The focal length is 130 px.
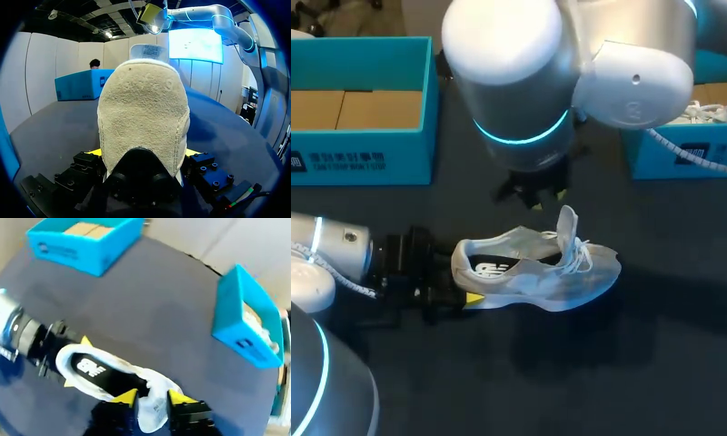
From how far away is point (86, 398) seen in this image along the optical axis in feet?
0.861

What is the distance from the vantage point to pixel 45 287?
0.327 m

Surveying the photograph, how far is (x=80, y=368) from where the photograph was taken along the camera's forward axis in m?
0.250

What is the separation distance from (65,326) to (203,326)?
40.2cm

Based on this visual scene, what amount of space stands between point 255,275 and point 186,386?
2.094 m

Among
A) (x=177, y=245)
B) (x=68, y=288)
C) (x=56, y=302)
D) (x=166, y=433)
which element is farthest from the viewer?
(x=177, y=245)

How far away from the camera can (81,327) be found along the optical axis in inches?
12.46

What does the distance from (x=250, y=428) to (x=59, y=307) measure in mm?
900

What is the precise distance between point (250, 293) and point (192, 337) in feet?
1.362

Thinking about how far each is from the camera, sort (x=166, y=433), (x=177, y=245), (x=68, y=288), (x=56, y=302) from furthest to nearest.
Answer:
1. (x=177, y=245)
2. (x=68, y=288)
3. (x=56, y=302)
4. (x=166, y=433)

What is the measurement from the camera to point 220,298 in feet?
1.462

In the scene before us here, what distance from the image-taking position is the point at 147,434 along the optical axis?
26.1 centimetres

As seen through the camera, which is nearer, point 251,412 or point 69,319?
point 69,319

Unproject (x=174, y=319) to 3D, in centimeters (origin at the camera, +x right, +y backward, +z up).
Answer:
(8.6, -38.9, 2.2)

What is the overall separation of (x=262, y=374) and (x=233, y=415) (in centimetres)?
28.3

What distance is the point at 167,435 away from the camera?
269 mm

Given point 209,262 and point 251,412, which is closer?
point 251,412

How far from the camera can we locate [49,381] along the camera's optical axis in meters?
0.249

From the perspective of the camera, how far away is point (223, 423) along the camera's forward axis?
31.1 cm

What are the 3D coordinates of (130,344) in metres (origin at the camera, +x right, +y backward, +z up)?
(-0.039, -0.334, -0.045)

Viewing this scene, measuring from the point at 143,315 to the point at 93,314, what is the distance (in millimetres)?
137

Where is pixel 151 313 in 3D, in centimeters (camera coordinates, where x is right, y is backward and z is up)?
(1.8, -37.8, 4.1)
